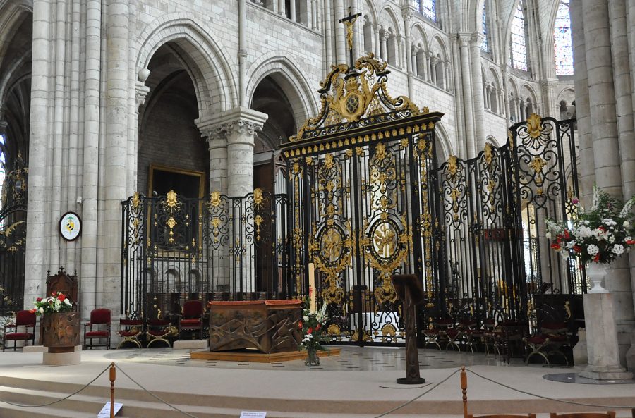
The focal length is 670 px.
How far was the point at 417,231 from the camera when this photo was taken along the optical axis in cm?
1097

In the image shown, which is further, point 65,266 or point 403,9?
point 403,9

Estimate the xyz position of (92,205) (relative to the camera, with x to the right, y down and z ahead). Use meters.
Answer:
(-4.55, -0.07, 13.60)

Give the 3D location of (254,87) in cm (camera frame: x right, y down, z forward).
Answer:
(-176, -338, 1869)

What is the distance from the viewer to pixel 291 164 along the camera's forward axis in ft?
42.4

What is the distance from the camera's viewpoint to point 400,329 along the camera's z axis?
36.3ft

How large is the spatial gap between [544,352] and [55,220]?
31.5 ft

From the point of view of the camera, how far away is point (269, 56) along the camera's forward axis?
19062mm

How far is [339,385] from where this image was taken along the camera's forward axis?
7102mm

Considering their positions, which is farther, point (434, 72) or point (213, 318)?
point (434, 72)

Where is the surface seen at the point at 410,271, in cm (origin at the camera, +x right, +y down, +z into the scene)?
(153, 103, 1109)

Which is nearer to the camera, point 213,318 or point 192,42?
point 213,318

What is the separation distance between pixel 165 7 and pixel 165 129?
819cm

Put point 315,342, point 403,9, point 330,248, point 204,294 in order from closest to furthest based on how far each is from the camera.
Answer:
point 315,342, point 330,248, point 204,294, point 403,9

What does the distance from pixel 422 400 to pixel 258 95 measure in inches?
783

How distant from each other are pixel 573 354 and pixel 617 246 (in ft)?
6.07

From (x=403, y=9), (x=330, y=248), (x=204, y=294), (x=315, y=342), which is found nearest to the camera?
(x=315, y=342)

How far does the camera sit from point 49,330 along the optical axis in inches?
401

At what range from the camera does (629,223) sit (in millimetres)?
7203

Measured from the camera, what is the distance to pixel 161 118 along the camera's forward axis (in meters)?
24.3

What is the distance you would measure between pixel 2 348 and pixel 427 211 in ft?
29.7

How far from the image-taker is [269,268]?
18422 mm

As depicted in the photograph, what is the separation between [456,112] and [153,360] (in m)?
21.2
